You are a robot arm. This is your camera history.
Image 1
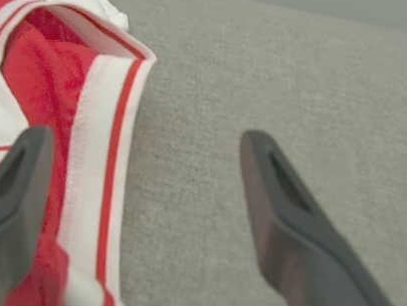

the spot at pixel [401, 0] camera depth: 61 cm.
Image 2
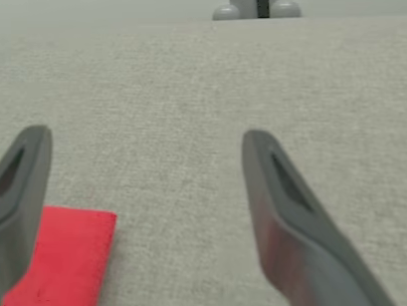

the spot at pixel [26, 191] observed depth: 9 cm.
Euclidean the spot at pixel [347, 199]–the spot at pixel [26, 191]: 15 cm.
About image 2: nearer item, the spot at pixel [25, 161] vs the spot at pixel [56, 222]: The spot at pixel [25, 161].
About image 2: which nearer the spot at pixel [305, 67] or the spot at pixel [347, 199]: The spot at pixel [347, 199].
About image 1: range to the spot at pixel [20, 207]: 8 cm.
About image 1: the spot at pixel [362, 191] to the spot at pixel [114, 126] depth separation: 5 cm.
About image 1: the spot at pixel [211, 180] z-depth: 20 cm.
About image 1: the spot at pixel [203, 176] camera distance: 20 cm.
